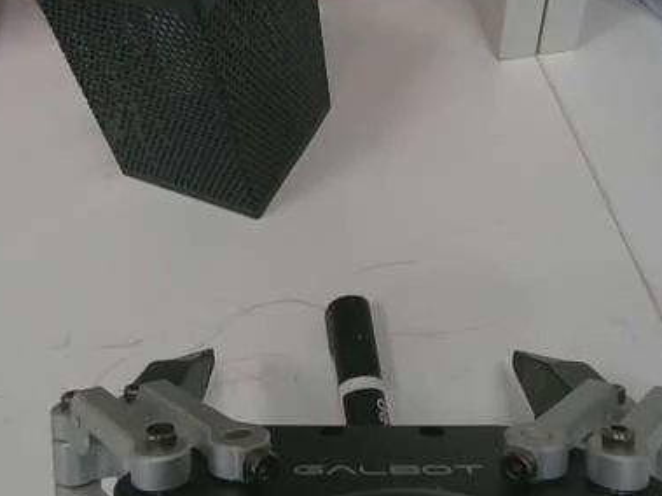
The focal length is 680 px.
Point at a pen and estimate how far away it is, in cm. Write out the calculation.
Pixel: (351, 343)
Edge pixels: (336, 365), (377, 358)
Span in pixels = sqrt((377 - 336)**2 + (365 - 358)**2) = 42 px
Actual span ~ 1.4 cm
Distance = focal length * actual span / span in pixels = 680 * 1.4 / 42 = 22.7 cm
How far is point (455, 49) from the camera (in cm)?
32.4
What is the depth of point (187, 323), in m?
0.247
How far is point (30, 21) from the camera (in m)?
0.367
